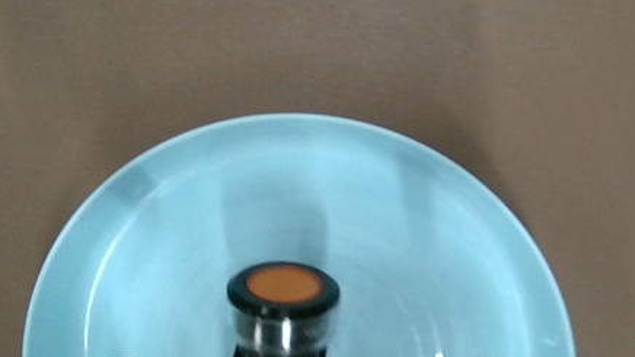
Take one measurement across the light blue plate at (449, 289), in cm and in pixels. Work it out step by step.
Real size ≈ 17.9 cm
Edge pixels: (28, 319), (567, 319)
Size in the image = 567 - 28 = 539 px
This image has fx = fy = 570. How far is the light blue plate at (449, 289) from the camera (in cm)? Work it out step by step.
Distance from the camera = focal length × real size / size in the image = 570 × 17.9 / 539 = 18.9 cm
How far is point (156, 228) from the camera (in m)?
0.196
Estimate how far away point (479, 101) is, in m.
0.193
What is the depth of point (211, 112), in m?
0.196
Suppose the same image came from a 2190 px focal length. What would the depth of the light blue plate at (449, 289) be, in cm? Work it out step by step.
Distance from the camera = focal length × real size / size in the image = 2190 × 17.9 / 539 = 72.7 cm
